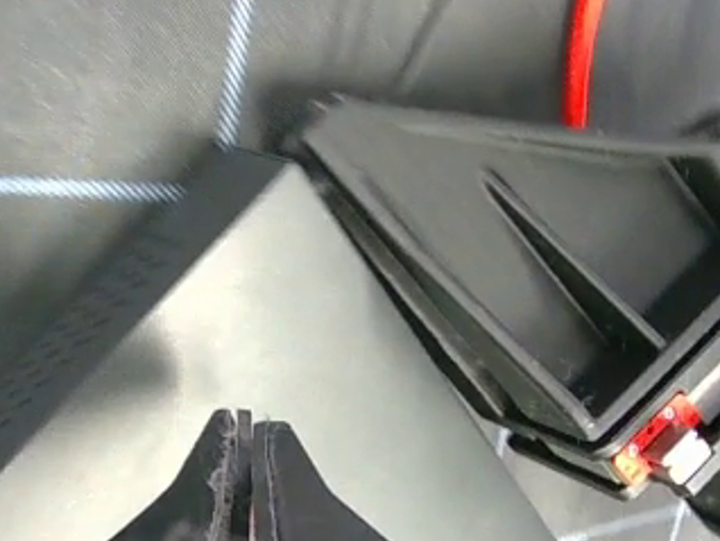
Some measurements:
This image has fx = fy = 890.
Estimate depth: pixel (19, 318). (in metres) 0.164 meters.
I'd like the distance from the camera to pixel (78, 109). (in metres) 0.162 meters.
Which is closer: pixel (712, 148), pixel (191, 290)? Pixel (191, 290).
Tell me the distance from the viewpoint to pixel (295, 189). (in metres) 0.168 meters.
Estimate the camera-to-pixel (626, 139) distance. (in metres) 0.184 meters.
